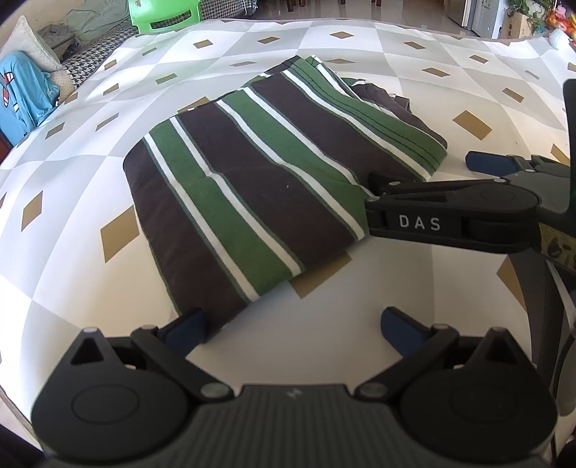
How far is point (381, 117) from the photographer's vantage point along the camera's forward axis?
0.201 m

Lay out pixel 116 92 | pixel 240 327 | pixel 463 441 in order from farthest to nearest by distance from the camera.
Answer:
pixel 116 92
pixel 240 327
pixel 463 441

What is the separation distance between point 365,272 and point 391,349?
0.170 feet

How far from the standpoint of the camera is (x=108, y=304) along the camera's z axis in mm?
174

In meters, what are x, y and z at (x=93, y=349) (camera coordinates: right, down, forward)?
(-0.074, 0.037, 0.073)

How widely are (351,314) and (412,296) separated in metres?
0.041

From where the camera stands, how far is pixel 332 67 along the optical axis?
0.340 m

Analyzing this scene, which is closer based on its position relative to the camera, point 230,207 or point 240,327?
point 240,327

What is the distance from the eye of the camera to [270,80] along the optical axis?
23.3 centimetres

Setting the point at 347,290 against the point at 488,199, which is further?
the point at 347,290

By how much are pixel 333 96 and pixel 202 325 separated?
0.754 ft

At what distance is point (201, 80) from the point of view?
1.111ft

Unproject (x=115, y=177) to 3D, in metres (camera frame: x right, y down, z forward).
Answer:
(-0.197, -0.078, 0.240)

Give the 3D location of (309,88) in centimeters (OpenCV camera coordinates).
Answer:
(1.5, -15.9, 23.2)

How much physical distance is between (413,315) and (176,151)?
222 millimetres

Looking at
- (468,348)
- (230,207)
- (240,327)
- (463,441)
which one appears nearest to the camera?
(463,441)

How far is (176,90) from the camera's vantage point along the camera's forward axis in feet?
1.074

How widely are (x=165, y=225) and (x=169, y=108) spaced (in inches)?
8.96

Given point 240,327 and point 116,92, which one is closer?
point 240,327

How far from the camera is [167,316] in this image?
16.6 centimetres

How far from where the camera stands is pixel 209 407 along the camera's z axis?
5.2cm

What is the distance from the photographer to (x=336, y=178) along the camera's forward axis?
0.614ft

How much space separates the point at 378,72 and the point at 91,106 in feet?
1.802
